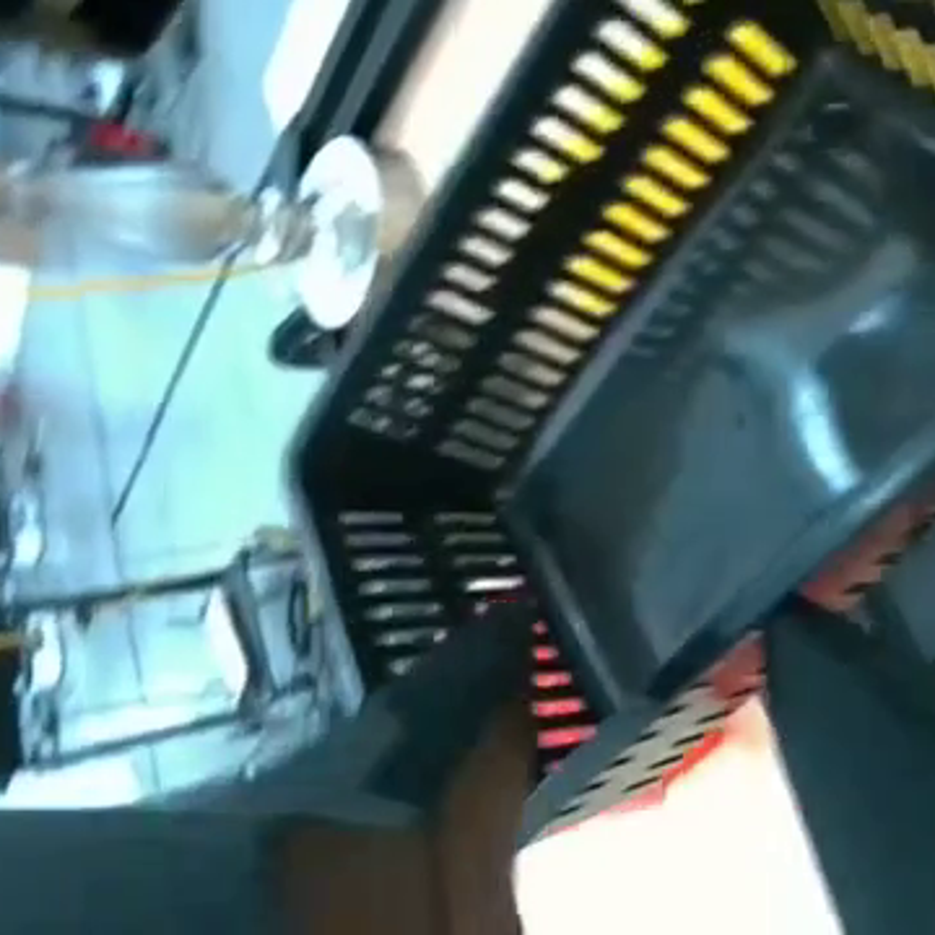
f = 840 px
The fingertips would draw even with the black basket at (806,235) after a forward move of nine centimetres.
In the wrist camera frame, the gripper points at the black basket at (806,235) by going up.
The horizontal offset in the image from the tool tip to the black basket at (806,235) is four centimetres right.
